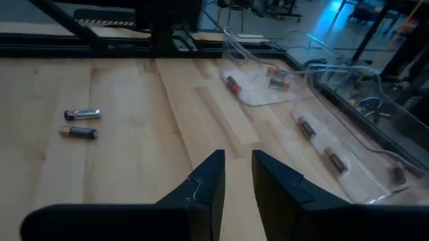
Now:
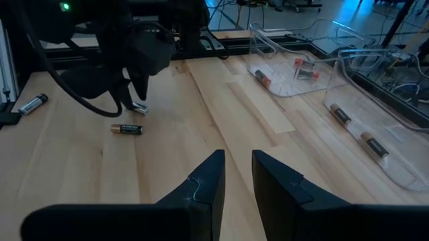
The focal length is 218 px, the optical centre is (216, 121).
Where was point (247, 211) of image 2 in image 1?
hidden
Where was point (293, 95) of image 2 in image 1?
[263, 105]
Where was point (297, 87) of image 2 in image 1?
[267, 96]
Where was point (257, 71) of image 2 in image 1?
[229, 77]
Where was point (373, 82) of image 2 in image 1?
[340, 97]
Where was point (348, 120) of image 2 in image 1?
[313, 134]
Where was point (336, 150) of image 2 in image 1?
[299, 164]
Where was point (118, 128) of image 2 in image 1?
[67, 130]
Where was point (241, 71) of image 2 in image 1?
[213, 75]
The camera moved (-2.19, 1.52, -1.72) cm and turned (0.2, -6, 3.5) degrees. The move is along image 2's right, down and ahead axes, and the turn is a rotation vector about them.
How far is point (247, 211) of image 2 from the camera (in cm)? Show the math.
In image 1: hidden, so can't triangulate
Depth by eye: about 26.9 cm
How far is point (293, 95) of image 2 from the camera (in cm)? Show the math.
In image 1: (263, 105)
Lens distortion: small
Without the rotation = (263, 105) rotated by (-0.2, 6, -3.5) degrees = (286, 102)
Disparity in x = 286 - 293 = -7 px, too small to triangulate
Depth by eye: about 47.4 cm
